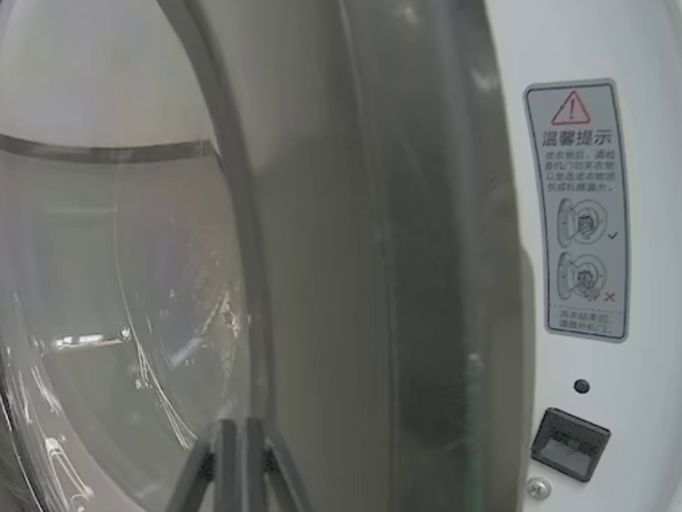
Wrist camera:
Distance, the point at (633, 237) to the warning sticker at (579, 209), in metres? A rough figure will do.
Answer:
0.02
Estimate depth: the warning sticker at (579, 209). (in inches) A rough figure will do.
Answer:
9
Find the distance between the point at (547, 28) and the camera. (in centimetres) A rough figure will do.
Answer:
23
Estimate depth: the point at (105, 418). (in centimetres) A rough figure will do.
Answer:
41
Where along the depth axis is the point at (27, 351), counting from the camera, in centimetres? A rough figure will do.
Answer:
41
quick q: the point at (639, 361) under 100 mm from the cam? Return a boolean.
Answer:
False
